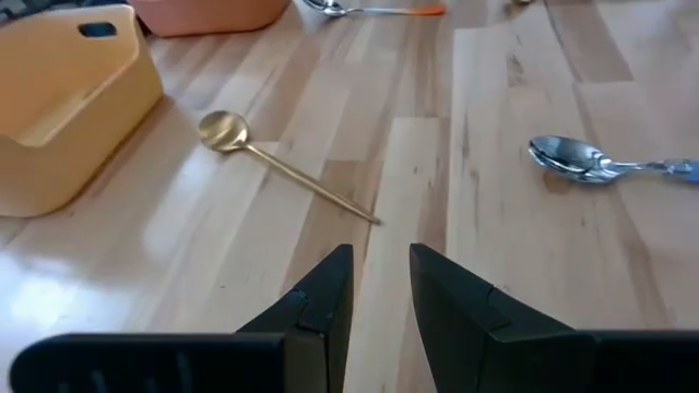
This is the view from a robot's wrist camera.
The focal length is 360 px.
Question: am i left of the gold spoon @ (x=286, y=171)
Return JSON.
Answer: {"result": false}

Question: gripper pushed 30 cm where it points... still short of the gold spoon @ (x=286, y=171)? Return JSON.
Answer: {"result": false}

